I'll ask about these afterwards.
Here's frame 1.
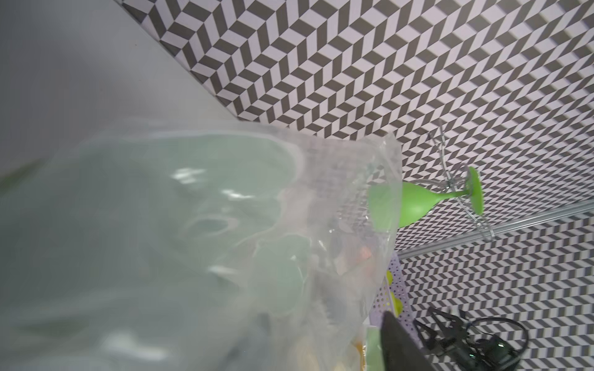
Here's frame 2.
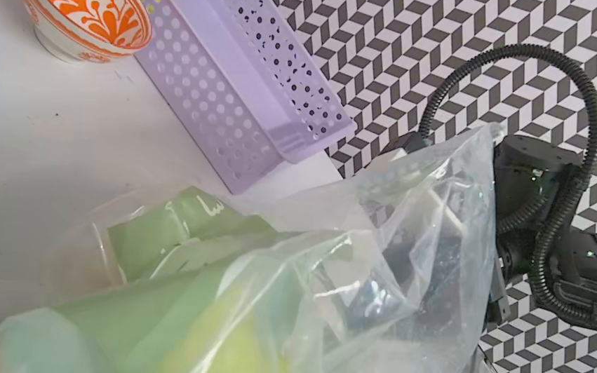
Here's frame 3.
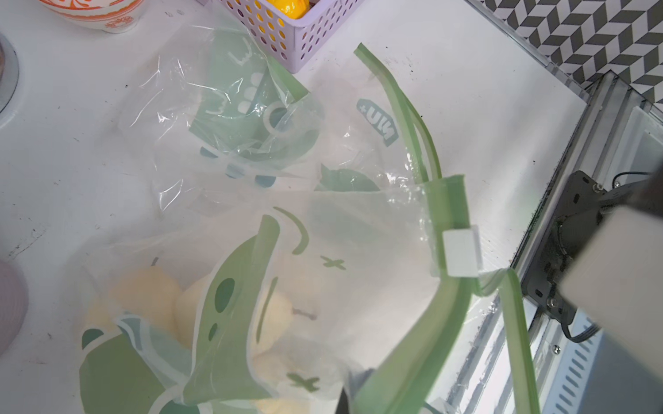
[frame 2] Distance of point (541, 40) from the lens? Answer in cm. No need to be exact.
about 67 centimeters
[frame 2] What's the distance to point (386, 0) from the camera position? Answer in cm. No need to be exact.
about 74 centimeters
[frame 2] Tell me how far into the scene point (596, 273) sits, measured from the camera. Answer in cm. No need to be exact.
about 38 centimeters
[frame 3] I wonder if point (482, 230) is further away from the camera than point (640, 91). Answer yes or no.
no
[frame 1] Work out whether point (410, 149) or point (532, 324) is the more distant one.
point (532, 324)
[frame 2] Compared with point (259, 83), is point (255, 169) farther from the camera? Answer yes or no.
no
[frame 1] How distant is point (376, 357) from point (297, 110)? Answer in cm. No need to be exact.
about 46 centimeters
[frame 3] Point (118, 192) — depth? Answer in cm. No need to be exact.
about 31 centimeters
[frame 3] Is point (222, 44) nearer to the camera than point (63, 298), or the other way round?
point (63, 298)
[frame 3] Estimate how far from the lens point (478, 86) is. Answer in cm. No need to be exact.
about 42 centimeters
